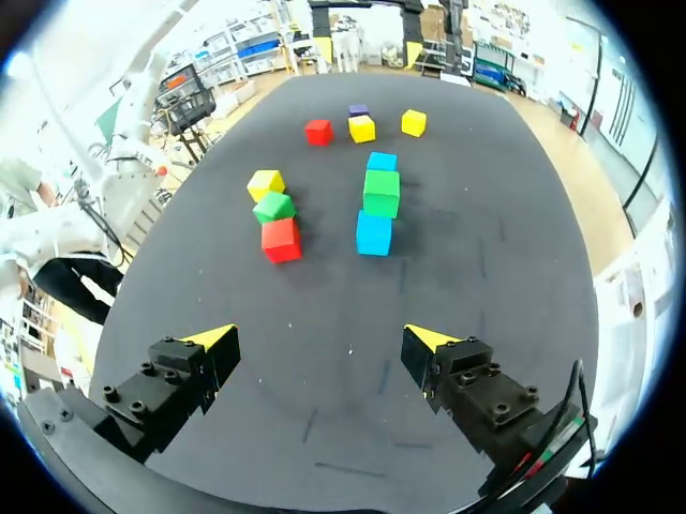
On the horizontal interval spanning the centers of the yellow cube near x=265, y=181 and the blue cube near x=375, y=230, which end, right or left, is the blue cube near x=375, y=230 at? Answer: right
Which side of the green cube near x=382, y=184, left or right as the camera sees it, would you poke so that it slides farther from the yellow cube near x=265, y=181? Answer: left
